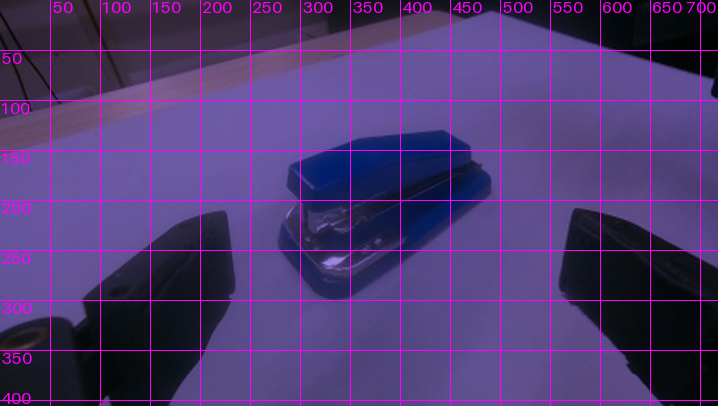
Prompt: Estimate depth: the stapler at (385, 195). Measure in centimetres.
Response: Roughly 19.1cm

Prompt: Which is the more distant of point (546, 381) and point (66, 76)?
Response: Point (66, 76)

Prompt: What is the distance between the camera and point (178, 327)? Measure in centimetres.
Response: Roughly 6.7cm

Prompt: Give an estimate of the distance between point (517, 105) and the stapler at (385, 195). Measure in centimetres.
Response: Roughly 20.2cm

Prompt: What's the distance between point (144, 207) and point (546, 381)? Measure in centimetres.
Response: Roughly 22.7cm

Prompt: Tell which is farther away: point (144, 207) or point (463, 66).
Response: Point (463, 66)

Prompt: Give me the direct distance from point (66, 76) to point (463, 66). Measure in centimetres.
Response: Roughly 127.2cm

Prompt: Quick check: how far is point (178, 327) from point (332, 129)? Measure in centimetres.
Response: Roughly 23.1cm

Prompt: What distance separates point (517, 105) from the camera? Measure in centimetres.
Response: Roughly 32.5cm

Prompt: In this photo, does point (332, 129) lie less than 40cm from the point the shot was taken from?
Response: Yes

